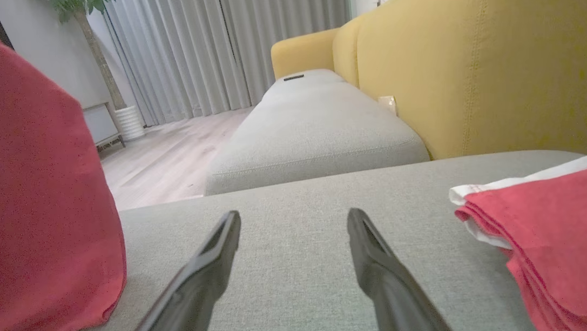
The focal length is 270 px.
How far is the point at x=177, y=105 from where the picture was taken?
[A] 270 cm
[B] 383 cm
[C] 191 cm
[B] 383 cm
The point at x=386, y=19: more than 40 cm from the lens or not?
[A] Yes
[B] No
[A] Yes
Do you think the point at x=283, y=153 or the point at x=486, y=287 is closer to the camera?
[A] the point at x=283, y=153
[B] the point at x=486, y=287
[B] the point at x=486, y=287
Please identify which of the point at x=270, y=63 and the point at x=395, y=16 is nearest the camera.
[A] the point at x=395, y=16
[B] the point at x=270, y=63
[A] the point at x=395, y=16
